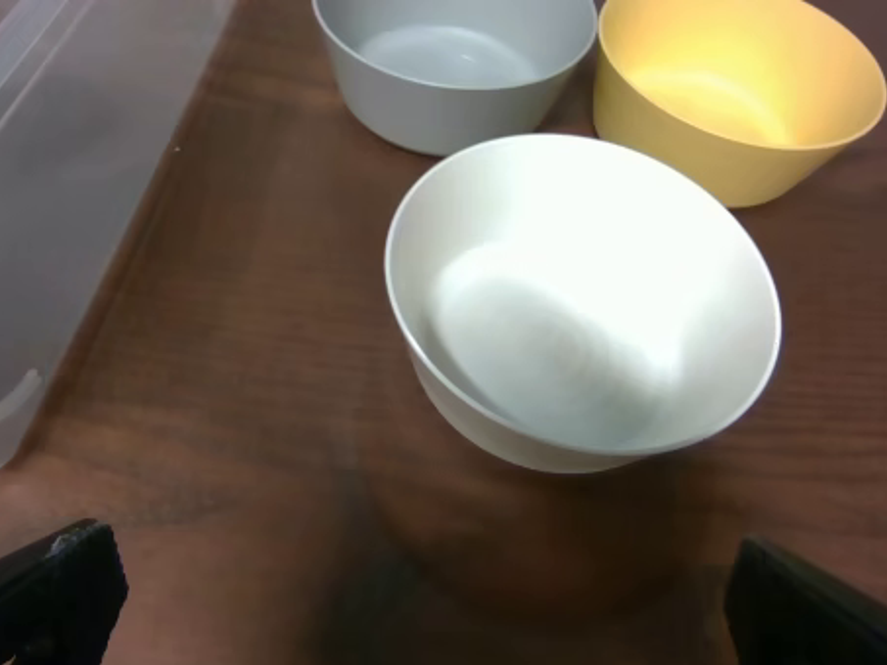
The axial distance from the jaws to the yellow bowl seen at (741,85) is 26.3 cm.
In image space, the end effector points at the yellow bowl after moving up.
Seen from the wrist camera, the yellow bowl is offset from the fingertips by 15.7 cm right.
